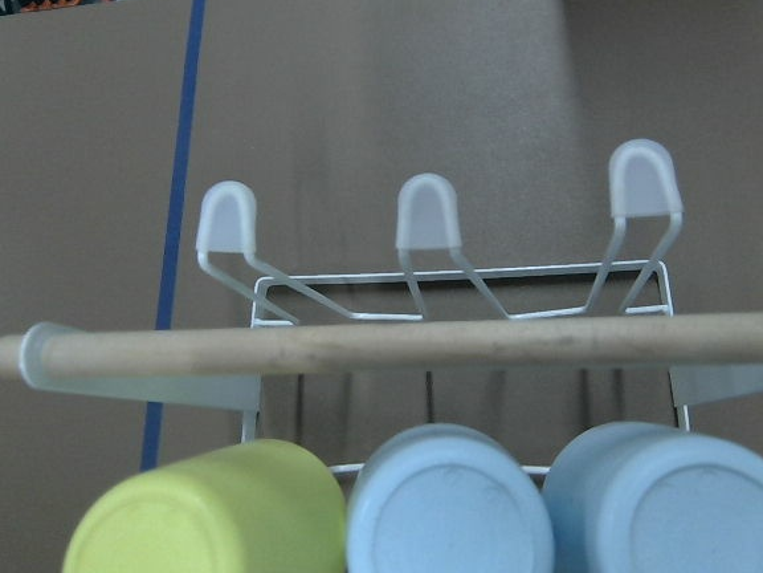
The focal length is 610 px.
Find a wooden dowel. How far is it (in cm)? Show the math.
Location: (758, 337)
Edges: (432, 323), (433, 368)
Span in pixels = sqrt((433 - 432)^2 + (368 - 323)^2) = 45 px
True span: about 1.2 cm
Distance = focal length * true span / span in pixels = 610 * 1.2 / 45 = 16.3 cm
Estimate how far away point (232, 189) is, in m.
0.207
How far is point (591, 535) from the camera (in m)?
0.166
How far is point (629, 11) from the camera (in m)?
0.386
